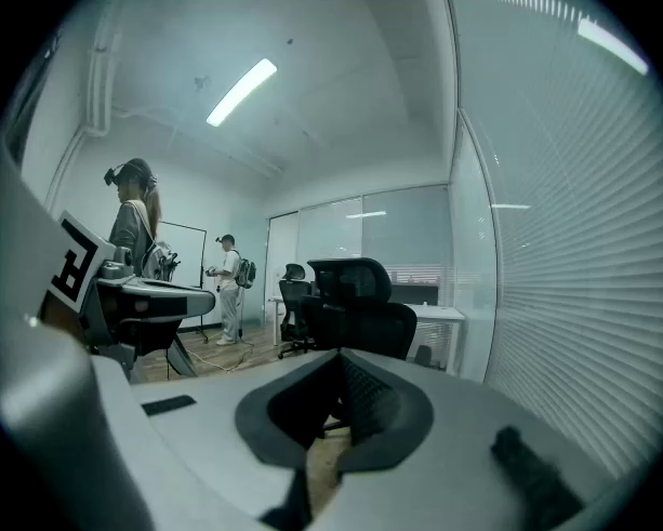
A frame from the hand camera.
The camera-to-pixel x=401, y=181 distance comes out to 2.16 m.
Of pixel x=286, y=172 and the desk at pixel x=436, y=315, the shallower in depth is the desk at pixel x=436, y=315.
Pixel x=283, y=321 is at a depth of 2.02 m.
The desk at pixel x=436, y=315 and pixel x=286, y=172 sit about 4.01 m from each other.
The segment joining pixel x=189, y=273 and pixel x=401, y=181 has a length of 3.64 m.
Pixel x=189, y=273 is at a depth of 2.24 m.
